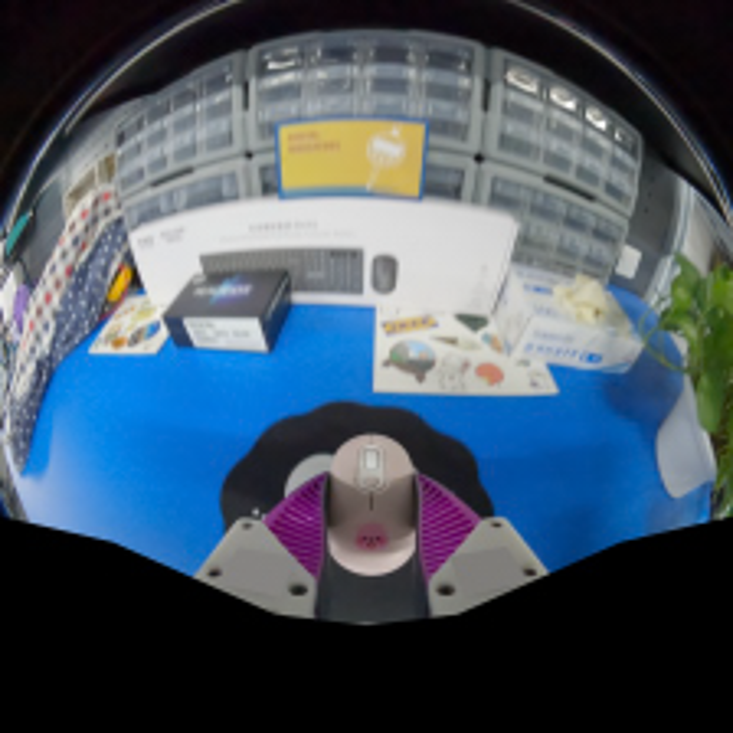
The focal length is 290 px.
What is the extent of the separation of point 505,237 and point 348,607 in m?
0.382

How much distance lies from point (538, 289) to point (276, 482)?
347 millimetres

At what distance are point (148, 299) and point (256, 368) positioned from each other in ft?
1.058

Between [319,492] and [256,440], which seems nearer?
[319,492]

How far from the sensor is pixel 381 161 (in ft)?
0.755

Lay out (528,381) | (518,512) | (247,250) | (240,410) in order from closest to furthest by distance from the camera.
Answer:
(518,512) → (240,410) → (528,381) → (247,250)

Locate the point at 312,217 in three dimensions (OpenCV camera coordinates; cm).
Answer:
(-6.0, -16.2, 28.1)

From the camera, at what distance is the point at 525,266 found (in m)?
0.331

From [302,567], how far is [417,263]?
0.314 metres

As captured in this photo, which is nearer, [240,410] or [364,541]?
[364,541]

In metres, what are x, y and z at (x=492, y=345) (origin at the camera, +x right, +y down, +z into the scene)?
(0.152, -0.025, 0.324)

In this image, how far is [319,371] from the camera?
0.964ft

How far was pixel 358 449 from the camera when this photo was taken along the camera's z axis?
0.479ft

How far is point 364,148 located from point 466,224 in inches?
5.30

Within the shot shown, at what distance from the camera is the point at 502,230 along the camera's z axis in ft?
0.889

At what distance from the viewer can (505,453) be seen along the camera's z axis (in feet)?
0.757

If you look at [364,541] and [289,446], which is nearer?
[364,541]

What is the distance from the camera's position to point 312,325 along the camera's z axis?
343mm

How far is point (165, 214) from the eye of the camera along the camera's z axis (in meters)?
0.321

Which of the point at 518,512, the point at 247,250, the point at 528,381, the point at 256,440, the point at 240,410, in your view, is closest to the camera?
the point at 518,512

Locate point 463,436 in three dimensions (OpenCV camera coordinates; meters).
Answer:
(0.086, 0.064, 0.244)

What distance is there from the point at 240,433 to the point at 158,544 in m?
0.142

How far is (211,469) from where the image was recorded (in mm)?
213
